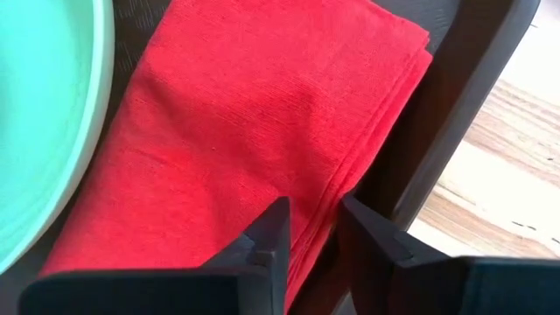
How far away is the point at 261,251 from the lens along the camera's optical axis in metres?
0.063

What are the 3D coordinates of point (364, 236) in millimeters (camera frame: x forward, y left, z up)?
(73, -21, -20)

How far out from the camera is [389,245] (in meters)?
0.065

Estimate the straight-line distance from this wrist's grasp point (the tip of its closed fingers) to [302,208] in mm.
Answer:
16

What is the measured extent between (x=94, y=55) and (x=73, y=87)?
0.050 metres

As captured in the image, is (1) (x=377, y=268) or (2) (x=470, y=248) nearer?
(1) (x=377, y=268)

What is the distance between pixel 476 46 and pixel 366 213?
0.284ft

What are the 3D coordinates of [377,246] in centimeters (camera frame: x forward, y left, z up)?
(6.6, -2.1, -2.0)

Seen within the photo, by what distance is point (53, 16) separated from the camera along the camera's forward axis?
13.6 cm

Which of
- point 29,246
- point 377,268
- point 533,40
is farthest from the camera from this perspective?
point 533,40

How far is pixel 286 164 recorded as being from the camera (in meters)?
0.125

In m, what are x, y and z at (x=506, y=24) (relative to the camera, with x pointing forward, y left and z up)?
(0.109, -0.086, 0.052)

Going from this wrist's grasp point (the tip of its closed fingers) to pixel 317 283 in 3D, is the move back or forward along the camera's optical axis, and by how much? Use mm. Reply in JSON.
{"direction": "forward", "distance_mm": 25}

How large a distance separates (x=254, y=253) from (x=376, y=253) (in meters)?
0.029

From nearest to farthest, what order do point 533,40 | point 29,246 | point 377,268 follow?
point 377,268 → point 29,246 → point 533,40

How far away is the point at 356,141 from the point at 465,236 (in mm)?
77

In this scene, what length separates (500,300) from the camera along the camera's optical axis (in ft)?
0.116

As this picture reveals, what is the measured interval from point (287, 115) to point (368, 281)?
74mm

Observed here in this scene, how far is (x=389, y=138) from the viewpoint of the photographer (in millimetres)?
130

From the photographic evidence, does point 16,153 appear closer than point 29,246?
No

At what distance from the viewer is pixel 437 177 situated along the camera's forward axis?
0.377 ft

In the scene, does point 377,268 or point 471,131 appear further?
point 471,131

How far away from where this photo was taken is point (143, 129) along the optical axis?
0.435 ft

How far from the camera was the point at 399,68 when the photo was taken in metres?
0.119

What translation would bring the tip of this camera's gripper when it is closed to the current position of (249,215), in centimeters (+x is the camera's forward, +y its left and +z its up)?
(2.0, 2.6, -0.8)

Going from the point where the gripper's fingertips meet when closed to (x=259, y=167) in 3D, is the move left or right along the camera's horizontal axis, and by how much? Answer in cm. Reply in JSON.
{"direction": "left", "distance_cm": 2.2}

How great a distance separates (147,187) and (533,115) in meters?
0.186
